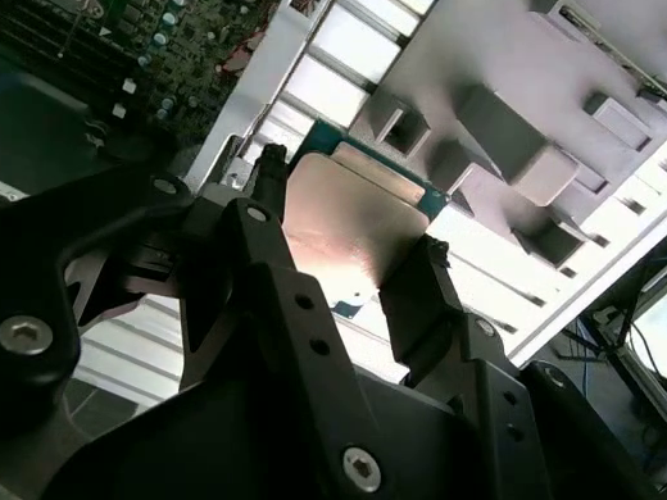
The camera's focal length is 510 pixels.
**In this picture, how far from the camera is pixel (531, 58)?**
Roughly 0.379 m.

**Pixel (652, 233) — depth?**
0.468 m.

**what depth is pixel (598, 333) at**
About 1.274 m.

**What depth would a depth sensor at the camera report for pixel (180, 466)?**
I'd say 0.059 m.

